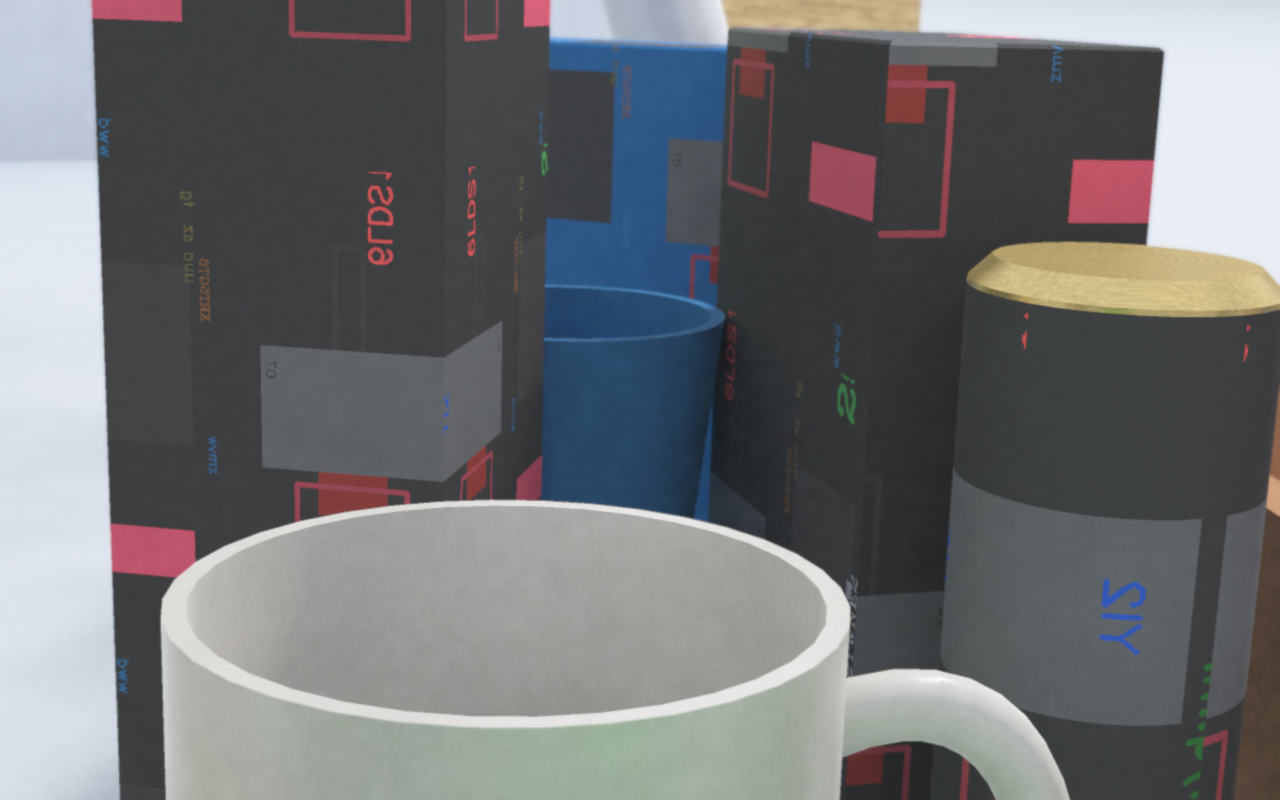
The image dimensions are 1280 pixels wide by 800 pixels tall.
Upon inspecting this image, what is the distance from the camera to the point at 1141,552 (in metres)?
0.29

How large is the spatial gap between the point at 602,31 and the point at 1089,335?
171.4 cm

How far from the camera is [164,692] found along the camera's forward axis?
0.23 m

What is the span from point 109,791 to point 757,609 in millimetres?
202

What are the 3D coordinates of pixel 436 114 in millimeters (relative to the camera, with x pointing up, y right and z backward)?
(47, -34, -302)

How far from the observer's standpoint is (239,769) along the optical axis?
0.677 ft

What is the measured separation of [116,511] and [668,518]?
0.372 ft

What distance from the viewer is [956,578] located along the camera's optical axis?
316 mm

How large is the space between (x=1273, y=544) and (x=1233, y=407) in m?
0.10

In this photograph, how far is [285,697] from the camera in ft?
0.66

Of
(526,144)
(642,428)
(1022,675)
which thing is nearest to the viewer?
(1022,675)

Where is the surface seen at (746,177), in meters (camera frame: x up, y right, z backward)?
(0.051, 0.024, -0.414)

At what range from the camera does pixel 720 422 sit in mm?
438

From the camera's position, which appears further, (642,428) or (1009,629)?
(642,428)

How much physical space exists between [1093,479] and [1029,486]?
0.036 ft

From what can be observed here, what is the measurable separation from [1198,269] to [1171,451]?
0.03m

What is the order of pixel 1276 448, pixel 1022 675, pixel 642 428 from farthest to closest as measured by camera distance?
pixel 1276 448, pixel 642 428, pixel 1022 675

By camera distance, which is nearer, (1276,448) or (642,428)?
(642,428)

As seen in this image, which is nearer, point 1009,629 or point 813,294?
point 1009,629

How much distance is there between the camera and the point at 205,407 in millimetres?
321

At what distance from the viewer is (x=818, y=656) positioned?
0.22 meters

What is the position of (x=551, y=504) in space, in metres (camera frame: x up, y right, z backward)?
(-0.016, -0.014, -0.279)

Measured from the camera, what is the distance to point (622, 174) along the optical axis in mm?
496
